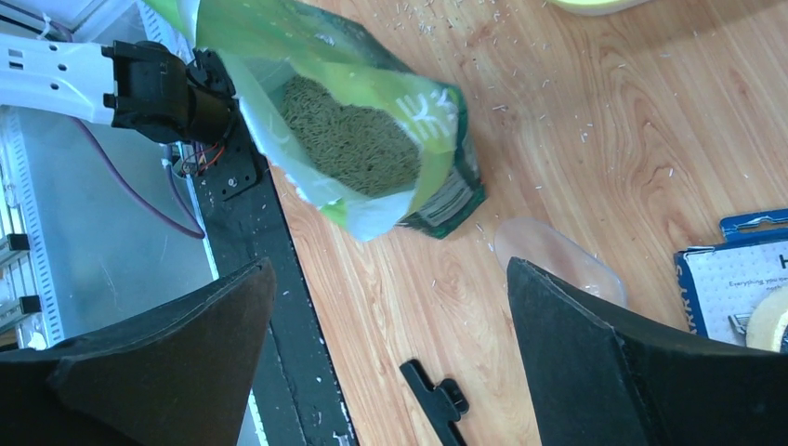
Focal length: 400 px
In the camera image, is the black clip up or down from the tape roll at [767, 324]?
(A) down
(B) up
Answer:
A
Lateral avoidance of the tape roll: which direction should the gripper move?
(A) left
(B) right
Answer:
A
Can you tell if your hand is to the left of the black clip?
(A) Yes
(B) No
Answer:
A
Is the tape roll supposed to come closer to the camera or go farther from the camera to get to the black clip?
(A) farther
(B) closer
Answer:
A
